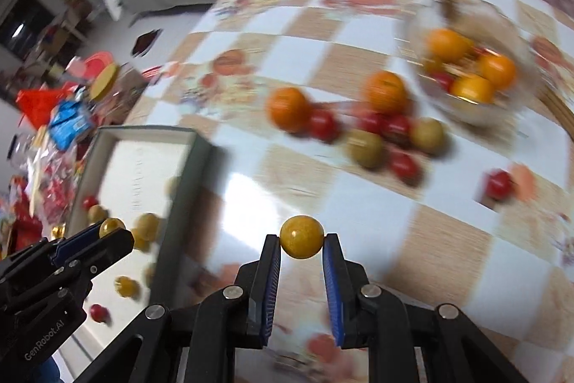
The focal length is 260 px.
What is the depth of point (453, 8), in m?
0.171
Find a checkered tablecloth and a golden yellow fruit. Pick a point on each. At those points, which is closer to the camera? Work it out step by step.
Checkered tablecloth: at (432, 252), depth ≈ 15.7 cm
Golden yellow fruit: at (302, 237), depth ≈ 11.5 cm
Depths: 11.5 < 15.7
Closer to the camera: golden yellow fruit
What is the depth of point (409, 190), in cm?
17.7
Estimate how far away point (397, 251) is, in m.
0.165
